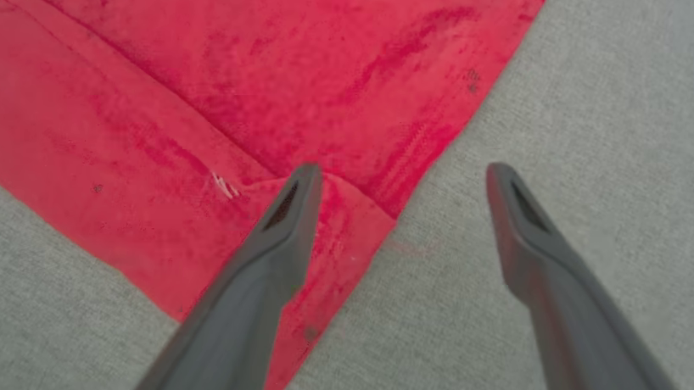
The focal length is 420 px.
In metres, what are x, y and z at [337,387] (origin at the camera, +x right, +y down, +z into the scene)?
(-0.004, 0.084, 0.193)

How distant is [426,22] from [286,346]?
172mm

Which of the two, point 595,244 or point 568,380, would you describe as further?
point 595,244

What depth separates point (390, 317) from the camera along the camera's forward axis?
194 mm

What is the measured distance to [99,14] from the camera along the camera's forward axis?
0.669ft

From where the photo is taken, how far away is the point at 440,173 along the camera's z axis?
20.0 centimetres

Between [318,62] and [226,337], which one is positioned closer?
[226,337]

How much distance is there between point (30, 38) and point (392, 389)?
0.23m

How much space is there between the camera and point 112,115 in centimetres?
19.9

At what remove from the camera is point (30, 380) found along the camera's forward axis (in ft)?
0.65

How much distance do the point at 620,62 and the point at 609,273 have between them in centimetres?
12.1

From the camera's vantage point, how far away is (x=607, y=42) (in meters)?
0.22

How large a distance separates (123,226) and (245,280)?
144mm

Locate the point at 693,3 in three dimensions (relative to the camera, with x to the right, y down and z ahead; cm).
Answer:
(22.7, -12.4, 22.9)

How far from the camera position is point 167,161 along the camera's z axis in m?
0.20

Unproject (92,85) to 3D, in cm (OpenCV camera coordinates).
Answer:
(-11.9, -5.2, 20.0)

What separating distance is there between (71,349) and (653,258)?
11.00 inches

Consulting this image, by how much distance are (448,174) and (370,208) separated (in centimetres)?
4.3

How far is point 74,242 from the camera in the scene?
0.644 ft

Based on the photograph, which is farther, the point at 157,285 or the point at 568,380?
the point at 157,285

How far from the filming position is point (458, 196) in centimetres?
19.9
